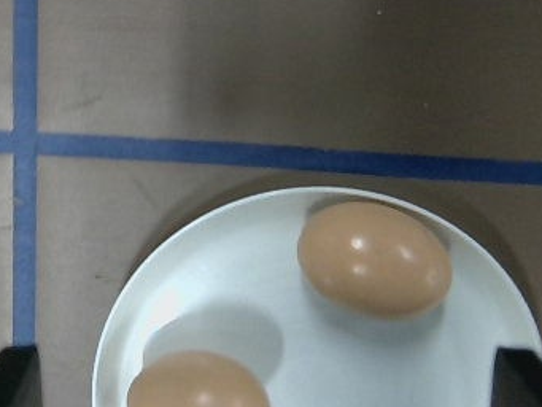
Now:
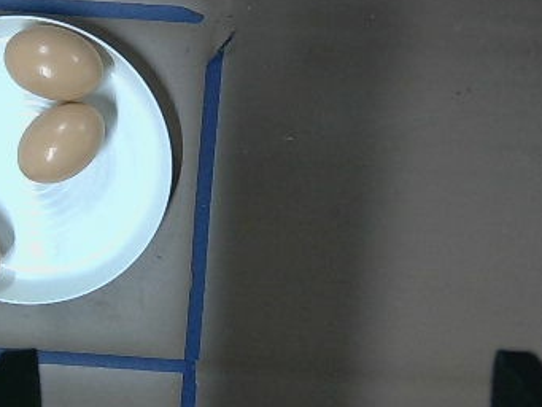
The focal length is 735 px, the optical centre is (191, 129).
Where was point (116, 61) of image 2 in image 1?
[464, 251]
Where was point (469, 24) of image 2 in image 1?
out of view
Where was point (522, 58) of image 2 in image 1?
out of view
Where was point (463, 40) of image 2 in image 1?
out of view
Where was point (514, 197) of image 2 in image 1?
out of view
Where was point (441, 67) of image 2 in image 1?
out of view
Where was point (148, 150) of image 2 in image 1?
hidden
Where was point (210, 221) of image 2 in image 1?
out of view
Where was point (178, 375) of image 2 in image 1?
out of view
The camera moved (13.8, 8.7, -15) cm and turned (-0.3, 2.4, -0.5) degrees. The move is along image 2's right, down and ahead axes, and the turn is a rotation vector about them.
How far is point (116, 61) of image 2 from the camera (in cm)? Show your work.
Same point in image 1: (464, 251)
Lens distortion: small
Without the rotation = (464, 251) rotated by (0.3, -2.4, 0.5) degrees = (428, 248)
Shift in x = 428 - 116 = 312 px
Pixels from centre = 428 - 191 = 237 px
Depth = (focal length × move right - pixels from centre × move ahead) / shift = (735 × 13.8 - 237 × (-15)) / 312 = (10143 - (-3555)) / 312 = 13698 / 312 = 43.9 cm
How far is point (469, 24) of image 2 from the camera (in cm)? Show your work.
Same point in image 1: out of view, so can't triangulate
Estimated depth ≈ 44.3 cm
